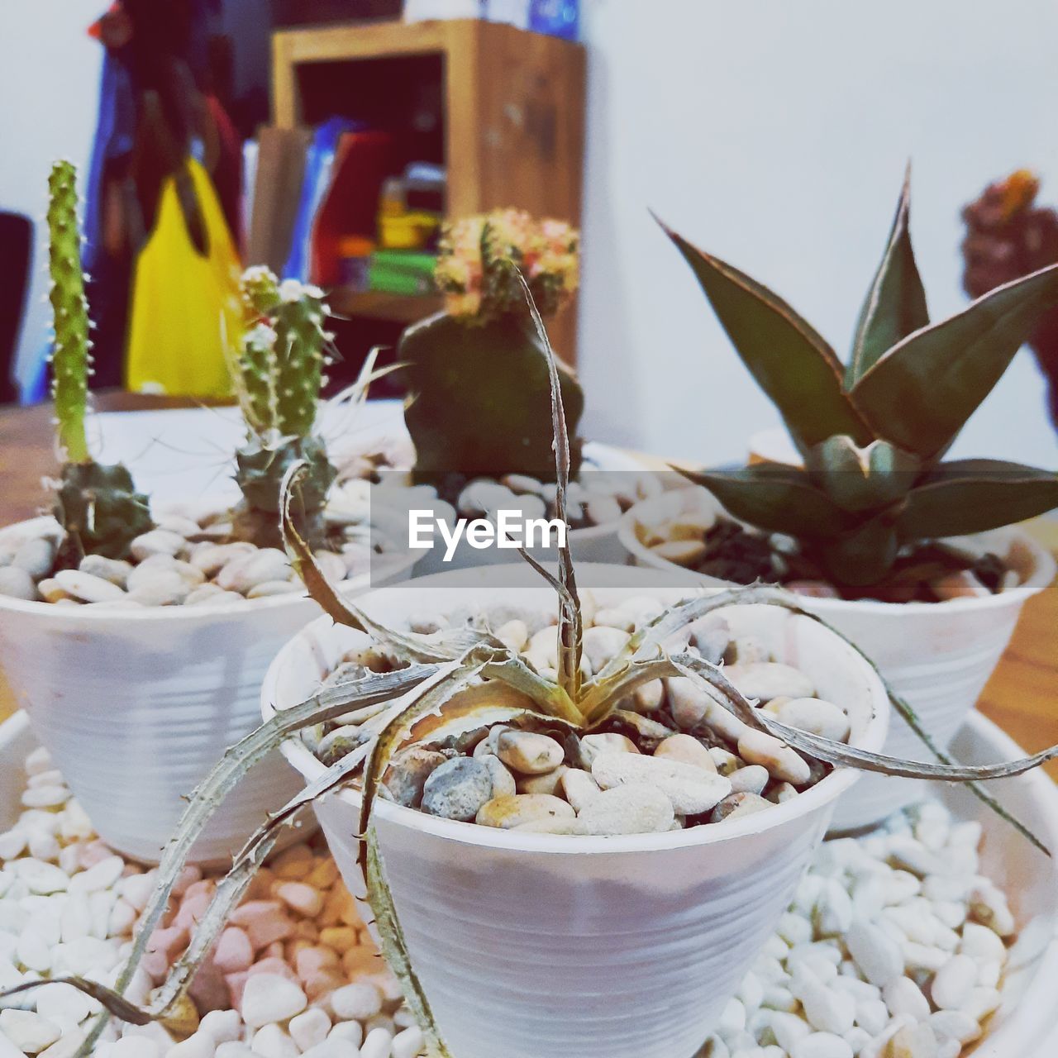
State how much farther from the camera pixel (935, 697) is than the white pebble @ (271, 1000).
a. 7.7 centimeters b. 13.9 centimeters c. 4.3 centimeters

c

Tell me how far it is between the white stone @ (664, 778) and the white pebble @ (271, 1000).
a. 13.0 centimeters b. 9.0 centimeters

b

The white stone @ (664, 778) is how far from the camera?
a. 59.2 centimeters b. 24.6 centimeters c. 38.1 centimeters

b

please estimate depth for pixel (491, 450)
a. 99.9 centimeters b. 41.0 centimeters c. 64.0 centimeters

b

